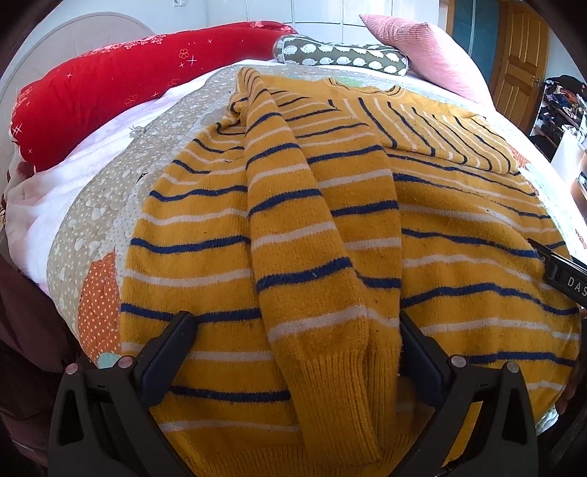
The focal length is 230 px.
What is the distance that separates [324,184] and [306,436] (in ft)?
0.42

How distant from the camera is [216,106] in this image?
290 millimetres

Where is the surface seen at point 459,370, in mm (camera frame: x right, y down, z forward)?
(59, 44, 54)

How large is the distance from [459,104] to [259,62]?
526mm

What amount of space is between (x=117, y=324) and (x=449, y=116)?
49.1cm

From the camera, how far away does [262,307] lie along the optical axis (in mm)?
93

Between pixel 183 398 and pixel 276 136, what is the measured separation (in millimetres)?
160

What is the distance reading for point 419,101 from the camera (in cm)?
28.7

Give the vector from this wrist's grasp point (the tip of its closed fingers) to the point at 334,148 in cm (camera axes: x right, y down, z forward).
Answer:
(2.9, -10.0, 0.8)

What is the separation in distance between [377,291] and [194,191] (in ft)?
0.42

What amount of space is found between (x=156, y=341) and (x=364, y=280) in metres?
0.09

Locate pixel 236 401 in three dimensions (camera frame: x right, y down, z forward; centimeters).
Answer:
(-2.5, 7.0, 8.2)

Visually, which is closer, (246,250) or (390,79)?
(246,250)

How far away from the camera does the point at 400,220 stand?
0.365ft

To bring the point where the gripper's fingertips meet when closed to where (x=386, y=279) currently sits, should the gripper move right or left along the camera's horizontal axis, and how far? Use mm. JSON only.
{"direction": "right", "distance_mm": 45}

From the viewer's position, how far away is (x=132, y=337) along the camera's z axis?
8.9 centimetres

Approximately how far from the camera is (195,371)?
0.292ft

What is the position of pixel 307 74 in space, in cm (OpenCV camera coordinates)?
(3.4, -37.5, 38.6)

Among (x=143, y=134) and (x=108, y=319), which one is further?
(x=143, y=134)

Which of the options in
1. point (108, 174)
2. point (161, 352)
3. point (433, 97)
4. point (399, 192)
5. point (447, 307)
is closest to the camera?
point (161, 352)

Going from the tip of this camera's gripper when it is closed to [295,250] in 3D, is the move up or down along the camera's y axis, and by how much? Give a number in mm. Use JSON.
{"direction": "up", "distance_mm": 33}

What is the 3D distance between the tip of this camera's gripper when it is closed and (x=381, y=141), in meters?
0.17

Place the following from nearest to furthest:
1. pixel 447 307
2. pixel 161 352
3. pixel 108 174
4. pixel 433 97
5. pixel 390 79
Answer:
pixel 161 352, pixel 447 307, pixel 108 174, pixel 433 97, pixel 390 79

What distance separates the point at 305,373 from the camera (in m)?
0.07

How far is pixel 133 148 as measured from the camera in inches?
8.90

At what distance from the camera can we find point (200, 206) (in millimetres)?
133

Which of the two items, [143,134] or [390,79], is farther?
[390,79]
